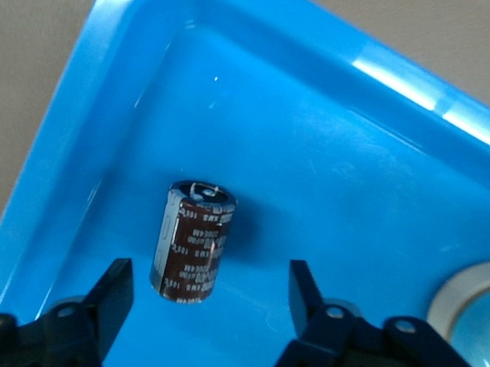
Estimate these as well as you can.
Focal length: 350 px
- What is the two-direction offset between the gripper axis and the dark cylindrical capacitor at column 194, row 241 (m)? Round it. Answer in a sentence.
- The alignment correction needed for the dark cylindrical capacitor at column 194, row 241 in the gripper's own frame is 0.00m to the left and 0.03m up.
